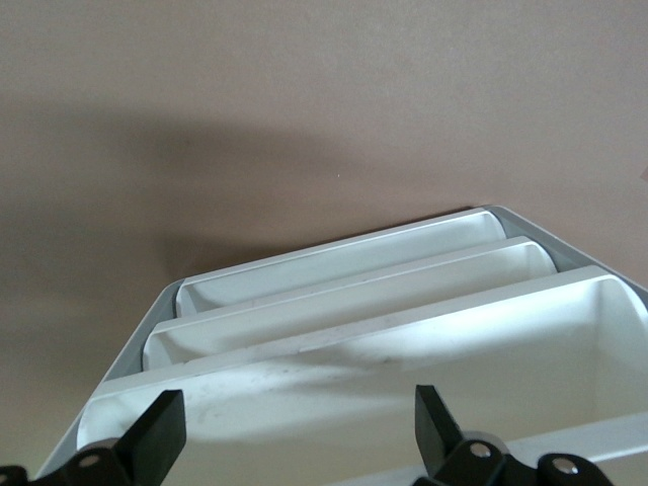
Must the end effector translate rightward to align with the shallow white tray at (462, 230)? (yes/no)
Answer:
yes
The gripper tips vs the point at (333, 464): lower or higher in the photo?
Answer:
higher
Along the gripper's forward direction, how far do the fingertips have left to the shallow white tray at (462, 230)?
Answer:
around 14.6 cm
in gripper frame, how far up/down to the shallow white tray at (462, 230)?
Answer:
up: 6.3 cm
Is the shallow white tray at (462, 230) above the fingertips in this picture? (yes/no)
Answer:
yes
